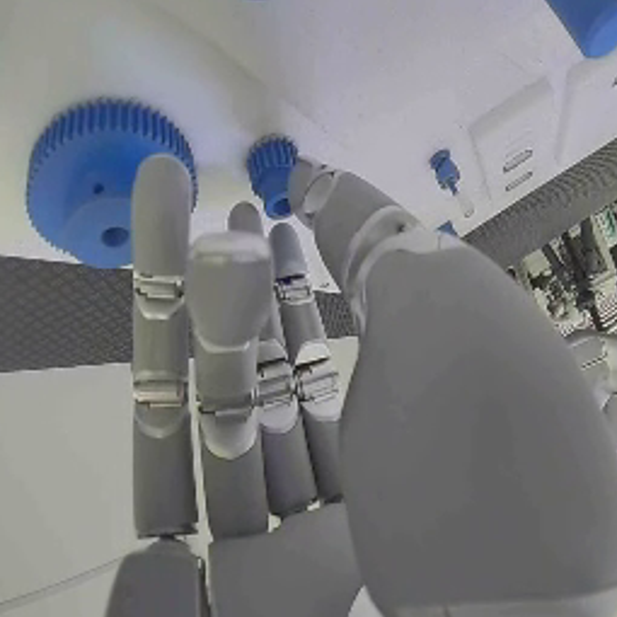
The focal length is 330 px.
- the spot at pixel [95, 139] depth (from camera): 8.3 centimetres
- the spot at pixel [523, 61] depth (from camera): 11.9 centimetres
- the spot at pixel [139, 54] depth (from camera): 7.9 centimetres
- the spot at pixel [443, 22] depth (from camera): 9.4 centimetres
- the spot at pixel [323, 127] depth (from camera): 13.0 centimetres
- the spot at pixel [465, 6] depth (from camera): 8.7 centimetres
